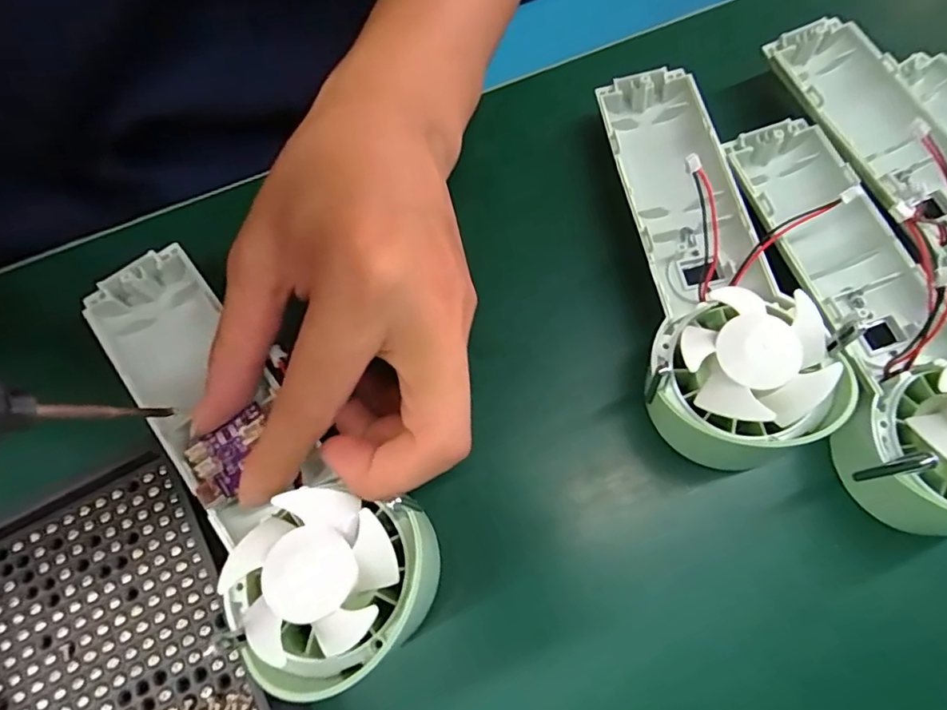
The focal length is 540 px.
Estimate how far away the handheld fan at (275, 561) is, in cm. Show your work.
Edges: (173, 242), (370, 673)
Actual size ≈ 16.6 cm
Size in pixels = √((370 − 173)² + (673 − 242)²) = 474 px
Depth = focal length × actual size ÷ size in pixels = 540 × 16.6 ÷ 474 = 18.9 cm
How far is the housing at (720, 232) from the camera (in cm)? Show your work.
Edges: (597, 88), (792, 448)
Actual size ≈ 16.4 cm
Size in pixels = √((792 − 597)² + (448 − 88)²) = 409 px
Depth = focal length × actual size ÷ size in pixels = 540 × 16.4 ÷ 409 = 21.7 cm
